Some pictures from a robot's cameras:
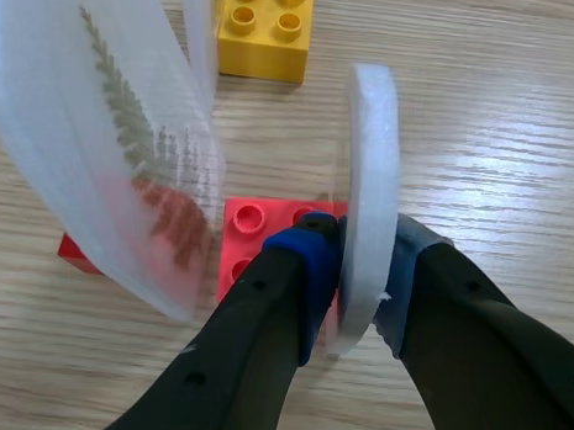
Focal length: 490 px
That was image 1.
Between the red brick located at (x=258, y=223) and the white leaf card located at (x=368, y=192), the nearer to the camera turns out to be the white leaf card.
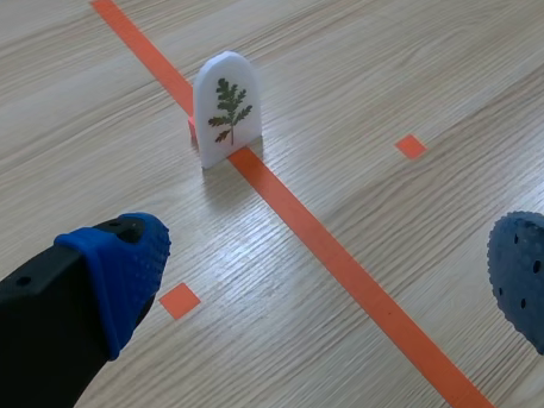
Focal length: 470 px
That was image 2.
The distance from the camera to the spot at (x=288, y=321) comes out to 30 cm.
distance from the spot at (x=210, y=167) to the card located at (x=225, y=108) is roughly 6 cm
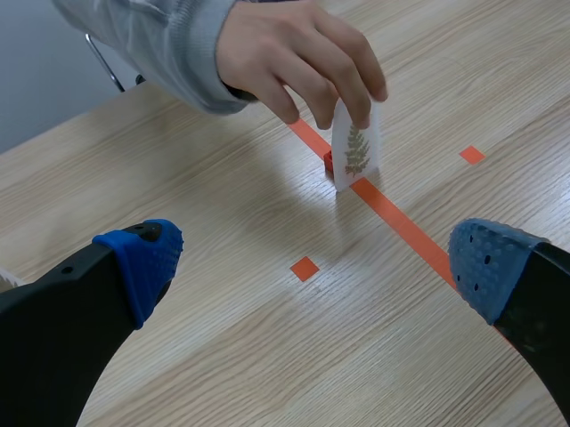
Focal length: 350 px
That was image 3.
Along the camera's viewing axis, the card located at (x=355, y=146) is 33 cm out.
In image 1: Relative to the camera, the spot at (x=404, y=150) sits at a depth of 18 cm.
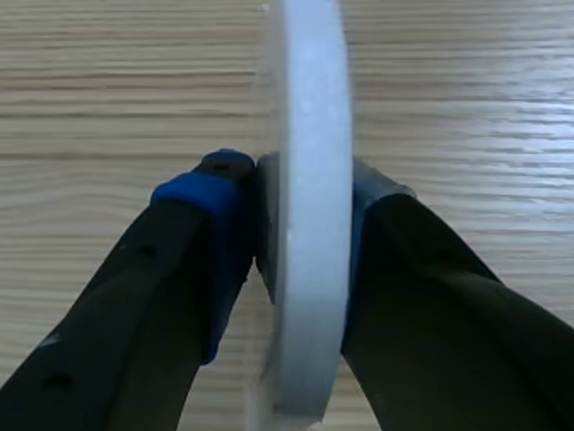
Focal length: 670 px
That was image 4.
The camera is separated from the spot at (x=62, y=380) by 8 cm.
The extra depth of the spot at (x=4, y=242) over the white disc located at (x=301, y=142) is 7 cm.
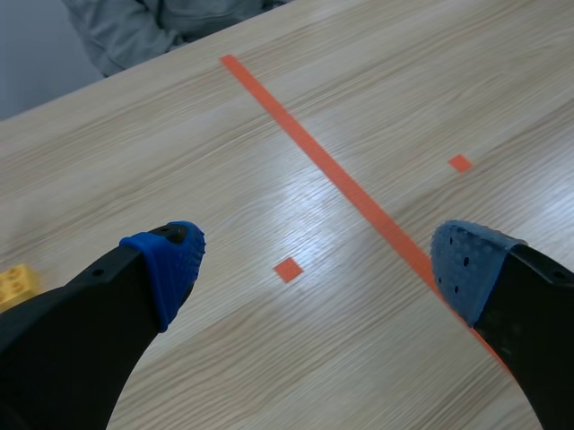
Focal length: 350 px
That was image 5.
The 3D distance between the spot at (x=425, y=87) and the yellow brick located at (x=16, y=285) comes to 49 cm.
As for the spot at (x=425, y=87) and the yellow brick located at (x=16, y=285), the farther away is the spot at (x=425, y=87).
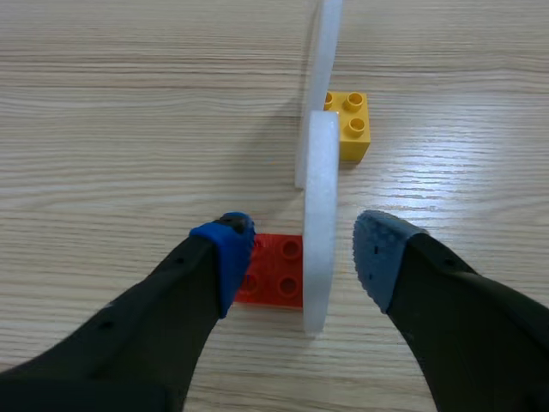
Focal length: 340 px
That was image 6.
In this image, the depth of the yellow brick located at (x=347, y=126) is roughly 17 cm.
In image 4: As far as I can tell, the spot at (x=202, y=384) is 17 cm from the camera.
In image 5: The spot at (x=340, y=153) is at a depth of 40 cm.
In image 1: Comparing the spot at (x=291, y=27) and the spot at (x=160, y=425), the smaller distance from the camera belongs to the spot at (x=160, y=425).
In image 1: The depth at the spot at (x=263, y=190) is 18 cm.
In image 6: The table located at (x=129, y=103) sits 22 cm from the camera.
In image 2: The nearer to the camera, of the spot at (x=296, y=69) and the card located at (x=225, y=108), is the card located at (x=225, y=108).
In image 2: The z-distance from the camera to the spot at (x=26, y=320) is 8 cm.
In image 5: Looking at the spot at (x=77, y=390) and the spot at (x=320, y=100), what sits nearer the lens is the spot at (x=77, y=390).
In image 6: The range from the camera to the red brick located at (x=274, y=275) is 16 cm.
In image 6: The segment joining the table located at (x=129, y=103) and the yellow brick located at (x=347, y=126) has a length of 14 cm.
